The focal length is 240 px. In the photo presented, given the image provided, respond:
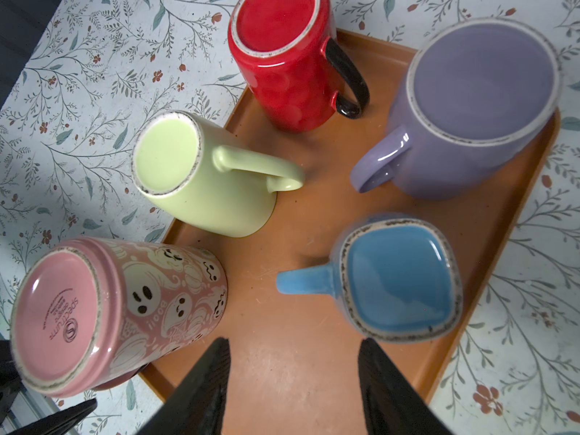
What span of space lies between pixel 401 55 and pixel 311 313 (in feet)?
0.788

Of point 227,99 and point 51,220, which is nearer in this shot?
point 227,99

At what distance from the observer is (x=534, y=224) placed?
7.25 inches

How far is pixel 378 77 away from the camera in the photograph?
235 millimetres

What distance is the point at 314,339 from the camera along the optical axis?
0.213 metres

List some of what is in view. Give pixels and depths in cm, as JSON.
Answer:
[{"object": "upside-down blue mug", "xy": [397, 278], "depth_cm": 11.0}, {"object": "pink ghost-print mug", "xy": [110, 312], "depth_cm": 13.6}]

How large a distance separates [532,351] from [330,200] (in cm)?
18.0

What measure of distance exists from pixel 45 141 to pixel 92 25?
18.5 cm

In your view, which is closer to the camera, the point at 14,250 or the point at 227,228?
the point at 227,228

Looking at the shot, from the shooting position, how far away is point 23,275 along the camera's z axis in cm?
33.3

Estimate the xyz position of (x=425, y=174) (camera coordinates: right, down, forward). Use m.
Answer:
(0.091, -0.027, 0.162)

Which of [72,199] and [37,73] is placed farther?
[37,73]

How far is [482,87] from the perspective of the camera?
0.130 m

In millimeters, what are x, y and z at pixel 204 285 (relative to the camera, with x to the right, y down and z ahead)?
(-72, 53, 209)

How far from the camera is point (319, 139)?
0.242m

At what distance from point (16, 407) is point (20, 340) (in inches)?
10.37

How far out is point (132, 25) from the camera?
1.167 feet

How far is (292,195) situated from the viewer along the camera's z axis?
24.0 cm
